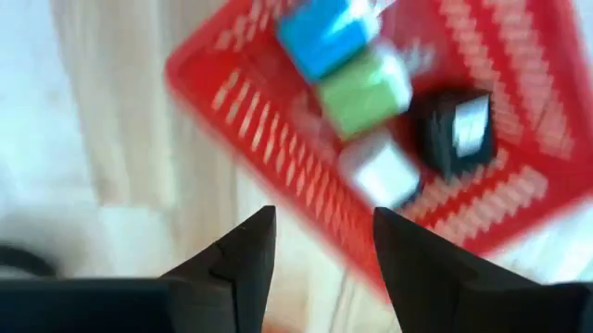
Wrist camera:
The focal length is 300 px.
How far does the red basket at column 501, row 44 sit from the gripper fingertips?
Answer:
Close to 10.3 centimeters.
